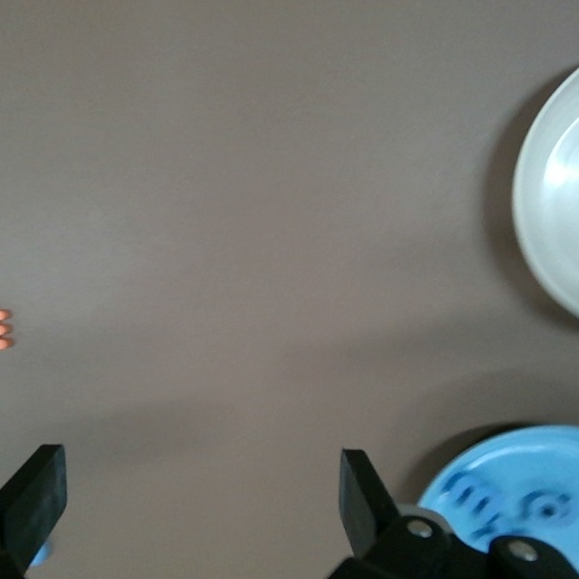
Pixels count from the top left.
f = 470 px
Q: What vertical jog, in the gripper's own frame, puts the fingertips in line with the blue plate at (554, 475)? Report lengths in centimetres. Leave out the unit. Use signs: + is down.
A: +8.6
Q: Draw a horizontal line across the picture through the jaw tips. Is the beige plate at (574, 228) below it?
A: no
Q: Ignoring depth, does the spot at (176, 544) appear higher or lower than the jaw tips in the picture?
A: lower
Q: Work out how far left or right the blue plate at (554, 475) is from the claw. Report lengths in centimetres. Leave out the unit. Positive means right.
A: +24.6
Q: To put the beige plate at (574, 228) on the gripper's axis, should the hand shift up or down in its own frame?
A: up
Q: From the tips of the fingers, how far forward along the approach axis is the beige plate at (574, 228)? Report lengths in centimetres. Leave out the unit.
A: 16.9
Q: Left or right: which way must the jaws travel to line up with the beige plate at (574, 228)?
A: right
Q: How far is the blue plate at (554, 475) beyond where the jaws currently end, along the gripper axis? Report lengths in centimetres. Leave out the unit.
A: 17.0
